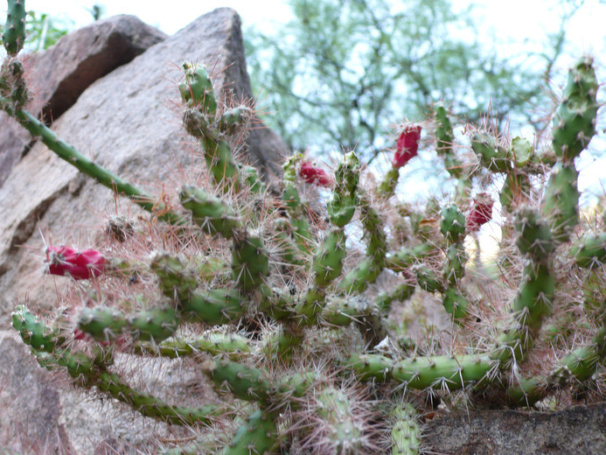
Prompt: What's the distance to point (319, 274) from the camera position (m)?
Response: 0.406 m.

Prompt: please estimate depth for the green cactus stem near (104, 377)
Use m.
Response: 0.437 m.

Prompt: Please tell me the depth of point (177, 269) as seen from the camera. Use m.
Response: 0.369 m.

